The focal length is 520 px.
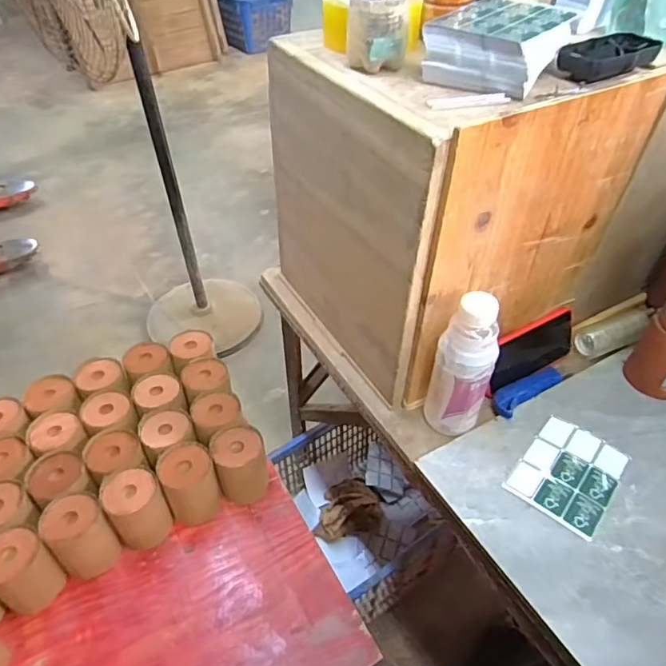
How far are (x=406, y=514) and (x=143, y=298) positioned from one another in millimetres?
1270

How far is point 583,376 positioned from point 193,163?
232.6 cm

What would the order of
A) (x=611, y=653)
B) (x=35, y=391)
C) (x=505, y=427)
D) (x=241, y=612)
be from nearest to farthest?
1. (x=611, y=653)
2. (x=505, y=427)
3. (x=241, y=612)
4. (x=35, y=391)

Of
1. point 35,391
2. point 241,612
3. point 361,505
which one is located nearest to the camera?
point 241,612

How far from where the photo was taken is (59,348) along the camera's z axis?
1792mm

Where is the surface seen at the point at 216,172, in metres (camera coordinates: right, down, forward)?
(-0.567, -0.777, 2.546)

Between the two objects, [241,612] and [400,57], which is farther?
[241,612]

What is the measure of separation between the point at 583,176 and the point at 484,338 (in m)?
0.201

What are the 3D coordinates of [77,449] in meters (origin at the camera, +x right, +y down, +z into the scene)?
(-0.413, 0.189, 0.829)

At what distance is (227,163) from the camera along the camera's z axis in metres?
2.568

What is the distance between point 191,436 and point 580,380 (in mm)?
597

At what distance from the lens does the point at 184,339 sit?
3.281ft

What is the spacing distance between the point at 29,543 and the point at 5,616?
13.8 cm

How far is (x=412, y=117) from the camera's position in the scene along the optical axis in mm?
480

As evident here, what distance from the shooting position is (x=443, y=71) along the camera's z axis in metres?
0.524

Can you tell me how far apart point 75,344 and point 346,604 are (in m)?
1.458

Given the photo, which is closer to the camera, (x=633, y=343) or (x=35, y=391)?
(x=633, y=343)

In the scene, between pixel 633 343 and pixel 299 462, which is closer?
pixel 633 343

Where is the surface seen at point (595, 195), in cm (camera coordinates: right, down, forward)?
(29.9, -15.7, 61.1)

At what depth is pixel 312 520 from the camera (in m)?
1.187

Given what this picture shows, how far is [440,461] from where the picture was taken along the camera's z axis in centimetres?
63.3

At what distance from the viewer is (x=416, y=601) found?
1.199 m

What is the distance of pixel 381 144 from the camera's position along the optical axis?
0.517 metres
